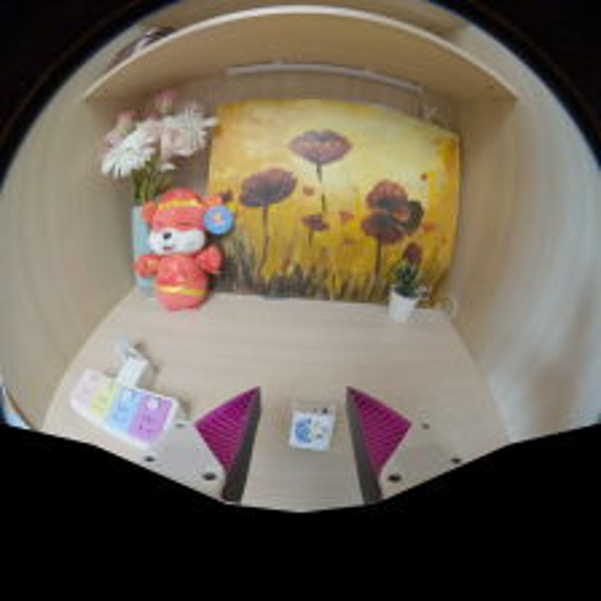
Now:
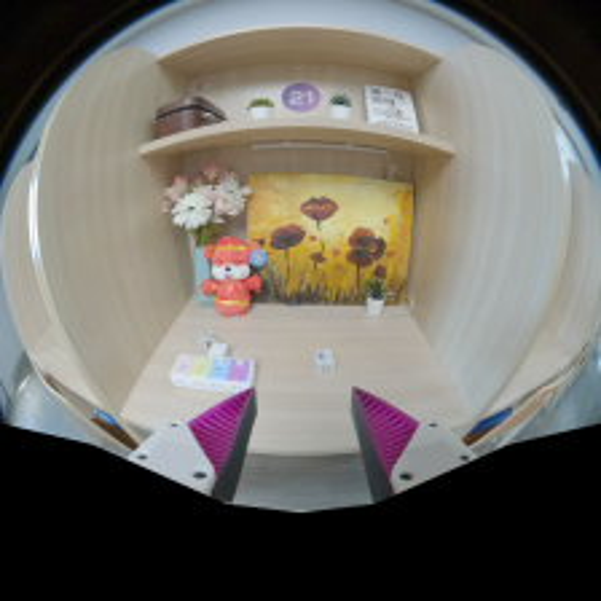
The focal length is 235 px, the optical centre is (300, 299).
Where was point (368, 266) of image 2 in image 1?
[396, 244]
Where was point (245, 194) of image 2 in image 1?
[207, 126]
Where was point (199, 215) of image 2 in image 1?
[134, 157]
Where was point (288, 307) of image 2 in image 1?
[265, 300]
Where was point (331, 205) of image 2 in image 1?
[340, 142]
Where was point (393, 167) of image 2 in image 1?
[430, 109]
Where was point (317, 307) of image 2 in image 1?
[311, 302]
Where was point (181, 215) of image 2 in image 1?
[110, 160]
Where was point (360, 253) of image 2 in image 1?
[385, 221]
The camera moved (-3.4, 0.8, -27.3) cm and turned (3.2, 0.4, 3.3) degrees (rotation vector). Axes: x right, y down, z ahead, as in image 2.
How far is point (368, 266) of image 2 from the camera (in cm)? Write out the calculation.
In image 1: (396, 244)
Lens distortion: too large to triangulate
Depth by eye ≈ 69.7 cm
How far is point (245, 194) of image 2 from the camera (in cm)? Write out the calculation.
In image 1: (207, 126)
Lens distortion: too large to triangulate
Depth by eye ≈ 60.5 cm
